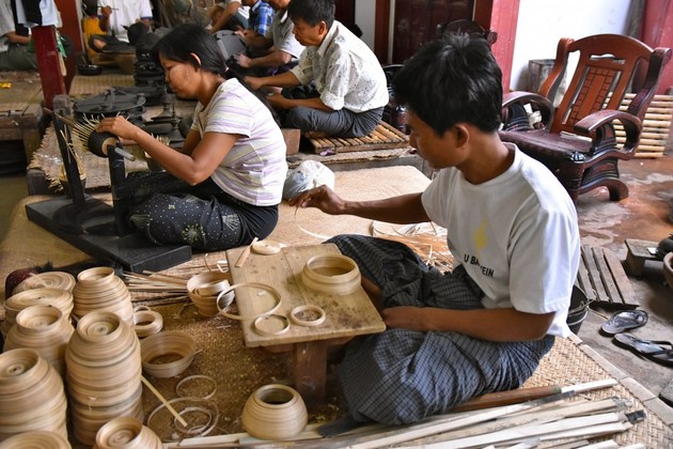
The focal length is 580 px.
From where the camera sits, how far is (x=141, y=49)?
612 cm

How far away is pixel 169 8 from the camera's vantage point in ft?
30.9

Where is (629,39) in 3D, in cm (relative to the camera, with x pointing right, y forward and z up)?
(244, 483, 154)

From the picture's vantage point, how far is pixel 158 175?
330 cm

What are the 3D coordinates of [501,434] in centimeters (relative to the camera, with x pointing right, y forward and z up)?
(54, 189, -68)

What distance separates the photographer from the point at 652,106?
21.1 feet

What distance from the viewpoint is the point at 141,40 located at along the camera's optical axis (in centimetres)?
641

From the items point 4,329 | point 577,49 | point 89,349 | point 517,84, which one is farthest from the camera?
point 517,84

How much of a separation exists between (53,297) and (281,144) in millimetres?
1330

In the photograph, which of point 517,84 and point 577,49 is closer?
point 577,49

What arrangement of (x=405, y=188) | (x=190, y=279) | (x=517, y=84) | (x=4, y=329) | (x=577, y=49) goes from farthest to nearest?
(x=517, y=84) → (x=577, y=49) → (x=405, y=188) → (x=190, y=279) → (x=4, y=329)

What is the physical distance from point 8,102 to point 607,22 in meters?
6.53

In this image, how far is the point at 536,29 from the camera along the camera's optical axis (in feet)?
20.8

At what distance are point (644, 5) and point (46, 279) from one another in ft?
22.6

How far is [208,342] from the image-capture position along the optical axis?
238 cm

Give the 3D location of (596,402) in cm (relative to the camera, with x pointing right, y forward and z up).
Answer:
(93, 207, -63)

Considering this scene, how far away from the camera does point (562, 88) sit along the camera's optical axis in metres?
6.53

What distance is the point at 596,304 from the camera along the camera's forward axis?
3.54 metres

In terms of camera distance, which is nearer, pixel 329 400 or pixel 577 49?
pixel 329 400

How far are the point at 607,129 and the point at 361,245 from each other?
3.14 m

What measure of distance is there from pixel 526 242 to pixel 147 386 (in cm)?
136

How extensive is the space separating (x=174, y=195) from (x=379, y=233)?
1178mm

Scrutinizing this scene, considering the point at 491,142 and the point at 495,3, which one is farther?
the point at 495,3
